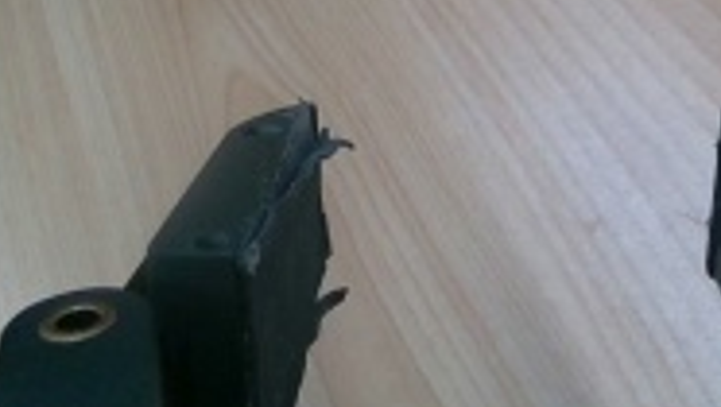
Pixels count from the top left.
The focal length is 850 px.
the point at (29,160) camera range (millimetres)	249
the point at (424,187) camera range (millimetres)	208
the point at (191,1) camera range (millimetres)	260
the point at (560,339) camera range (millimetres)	182
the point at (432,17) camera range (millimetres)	231
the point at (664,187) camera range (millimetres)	189
